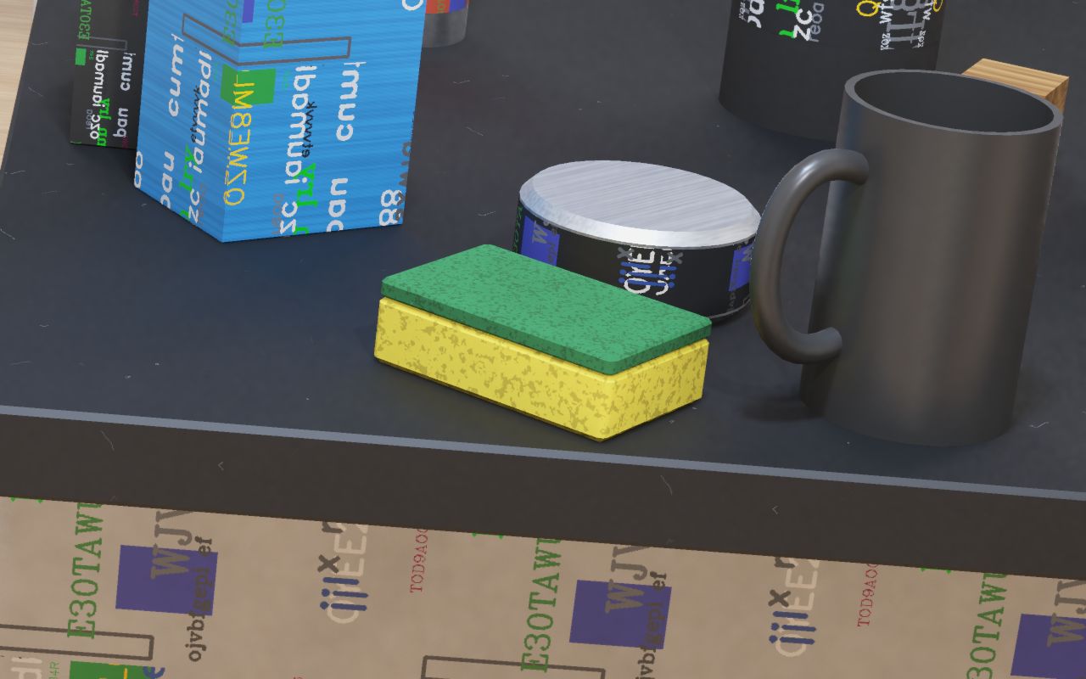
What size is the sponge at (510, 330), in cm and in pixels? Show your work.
True size ~ 10.9 cm
Edges: (381, 287), (701, 395)
Apparent size = sqrt((701 - 381)**2 + (395 - 287)**2) = 338 px
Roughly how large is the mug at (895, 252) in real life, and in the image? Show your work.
True size ~ 12.4 cm
Edges: (864, 434), (927, 70)
Apparent size = sqrt((927 - 864)**2 + (434 - 70)**2) = 369 px
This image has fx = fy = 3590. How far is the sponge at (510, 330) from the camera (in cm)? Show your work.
Depth = focal length * true size / apparent size = 3590 * 10.9 / 338 = 115.8 cm
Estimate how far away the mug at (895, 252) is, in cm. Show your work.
Depth = focal length * true size / apparent size = 3590 * 12.4 / 369 = 120.6 cm
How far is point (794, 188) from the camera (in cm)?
111.9
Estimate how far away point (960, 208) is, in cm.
112.3
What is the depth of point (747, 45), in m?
1.474
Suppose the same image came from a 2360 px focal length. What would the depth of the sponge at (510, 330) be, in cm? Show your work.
Depth = focal length * true size / apparent size = 2360 * 10.9 / 338 = 76.1 cm
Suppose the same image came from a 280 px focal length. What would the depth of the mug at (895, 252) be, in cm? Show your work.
Depth = focal length * true size / apparent size = 280 * 12.4 / 369 = 9.4 cm
